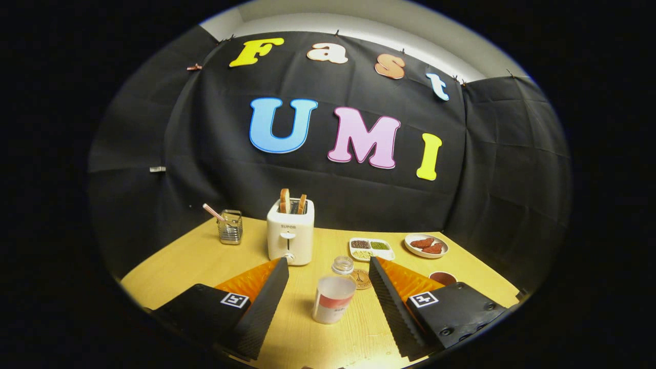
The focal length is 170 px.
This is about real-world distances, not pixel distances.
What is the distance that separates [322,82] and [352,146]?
0.421 meters

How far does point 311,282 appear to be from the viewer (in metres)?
0.340

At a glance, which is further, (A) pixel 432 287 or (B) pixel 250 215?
(B) pixel 250 215

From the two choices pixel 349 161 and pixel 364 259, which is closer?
pixel 364 259

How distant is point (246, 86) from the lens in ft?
1.966

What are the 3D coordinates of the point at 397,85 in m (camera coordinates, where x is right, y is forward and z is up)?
(0.386, 0.746, 0.717)

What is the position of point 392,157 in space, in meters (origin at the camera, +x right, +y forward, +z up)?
(0.297, 0.784, 0.192)

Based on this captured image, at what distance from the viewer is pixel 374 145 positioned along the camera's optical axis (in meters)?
0.761

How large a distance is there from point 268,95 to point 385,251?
915mm

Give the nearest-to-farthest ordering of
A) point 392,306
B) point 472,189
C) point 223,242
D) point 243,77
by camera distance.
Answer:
point 392,306 < point 223,242 < point 243,77 < point 472,189

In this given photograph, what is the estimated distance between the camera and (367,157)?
0.762 m

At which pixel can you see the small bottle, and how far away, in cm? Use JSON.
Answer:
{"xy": [343, 265], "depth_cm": 20.2}

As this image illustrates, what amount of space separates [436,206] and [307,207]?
85.5 cm

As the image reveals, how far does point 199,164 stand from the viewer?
0.615 m

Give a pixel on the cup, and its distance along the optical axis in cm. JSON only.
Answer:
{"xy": [333, 299], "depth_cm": 18.5}

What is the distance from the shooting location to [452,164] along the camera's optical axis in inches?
34.93

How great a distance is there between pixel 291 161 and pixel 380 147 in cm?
42.2

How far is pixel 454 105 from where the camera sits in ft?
2.733

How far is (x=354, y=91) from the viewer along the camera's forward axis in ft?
2.332
